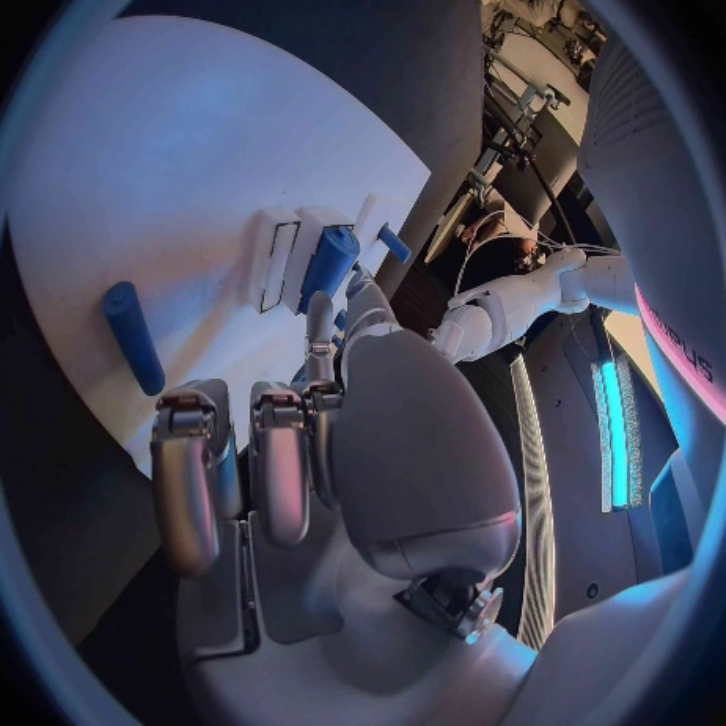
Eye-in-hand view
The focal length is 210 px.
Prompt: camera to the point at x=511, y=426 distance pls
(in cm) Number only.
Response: 208.1

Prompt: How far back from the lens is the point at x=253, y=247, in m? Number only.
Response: 0.104

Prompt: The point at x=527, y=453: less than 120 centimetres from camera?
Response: No

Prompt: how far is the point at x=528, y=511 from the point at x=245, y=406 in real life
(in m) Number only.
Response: 2.434

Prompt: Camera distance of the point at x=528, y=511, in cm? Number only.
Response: 150.3

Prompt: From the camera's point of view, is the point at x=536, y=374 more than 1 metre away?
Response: Yes

